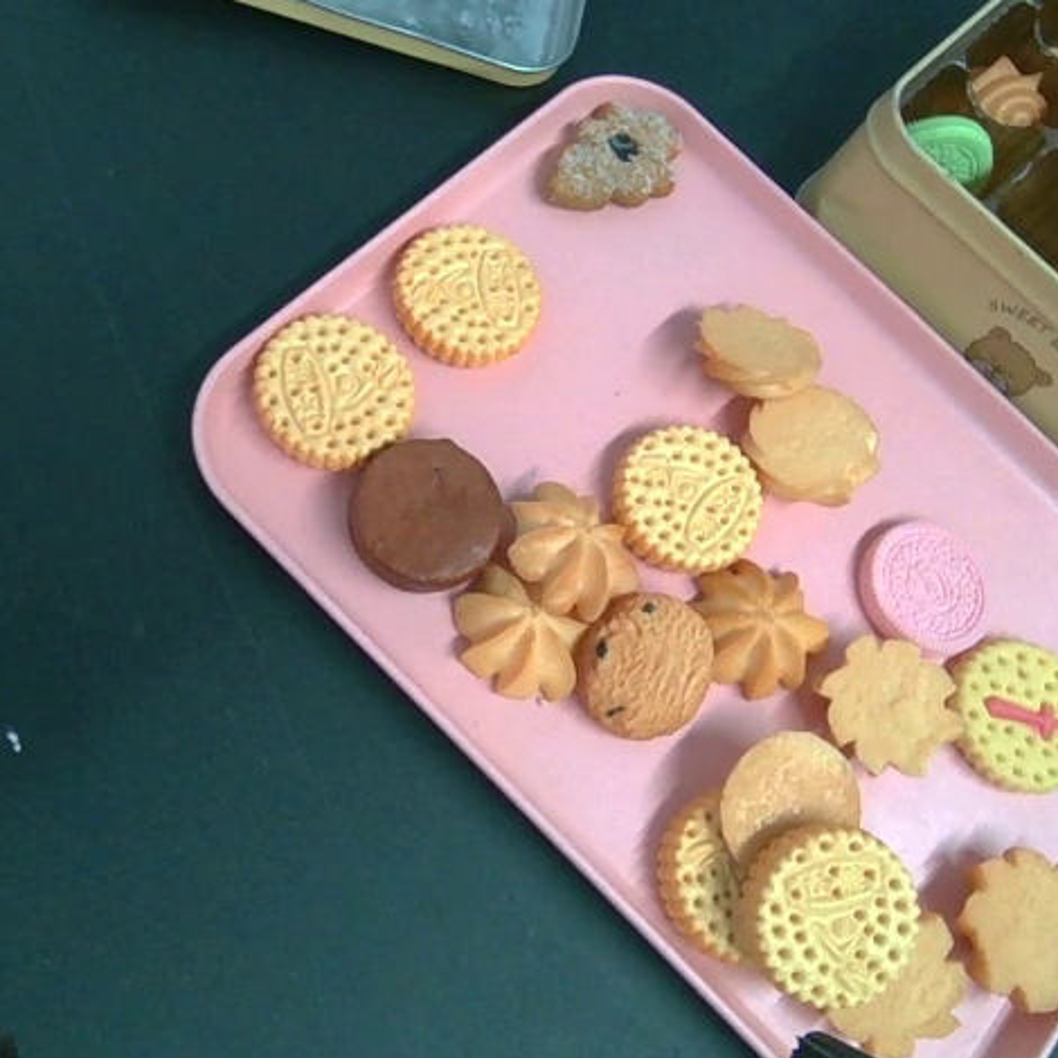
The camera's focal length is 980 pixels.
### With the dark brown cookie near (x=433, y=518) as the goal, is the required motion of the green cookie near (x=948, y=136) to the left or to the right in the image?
Left

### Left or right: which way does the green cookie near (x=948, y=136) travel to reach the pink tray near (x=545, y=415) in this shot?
Left

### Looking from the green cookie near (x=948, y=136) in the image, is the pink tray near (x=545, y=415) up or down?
Down

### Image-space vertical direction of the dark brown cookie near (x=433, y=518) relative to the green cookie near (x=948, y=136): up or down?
Down

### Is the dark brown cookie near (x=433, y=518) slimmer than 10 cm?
Yes

